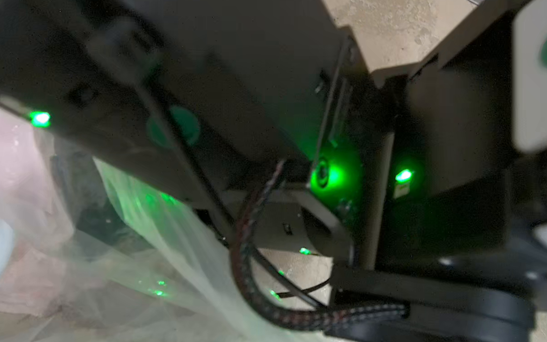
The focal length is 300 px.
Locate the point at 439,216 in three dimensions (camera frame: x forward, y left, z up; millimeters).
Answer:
(65, -39, -10)

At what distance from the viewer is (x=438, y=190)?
0.068 m

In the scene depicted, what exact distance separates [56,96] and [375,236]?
77 mm

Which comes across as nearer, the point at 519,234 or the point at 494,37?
the point at 519,234

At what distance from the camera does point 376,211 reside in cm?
9.2

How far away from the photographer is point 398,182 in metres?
0.086

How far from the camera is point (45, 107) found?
57 millimetres

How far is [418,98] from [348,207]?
0.133 feet

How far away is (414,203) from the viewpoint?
0.075 metres

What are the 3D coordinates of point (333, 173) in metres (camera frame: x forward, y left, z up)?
(0.082, -0.017, -0.001)

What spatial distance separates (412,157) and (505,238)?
0.040 meters

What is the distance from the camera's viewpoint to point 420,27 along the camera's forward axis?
1.093 feet

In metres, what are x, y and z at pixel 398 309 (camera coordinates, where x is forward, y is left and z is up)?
(0.072, -0.032, -0.034)

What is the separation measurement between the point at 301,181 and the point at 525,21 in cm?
5.8

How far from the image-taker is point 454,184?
0.064 meters

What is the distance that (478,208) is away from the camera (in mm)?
55

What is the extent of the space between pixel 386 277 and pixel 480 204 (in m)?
0.032

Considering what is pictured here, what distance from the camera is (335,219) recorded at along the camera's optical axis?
0.082 m

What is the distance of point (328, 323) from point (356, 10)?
14.17 inches
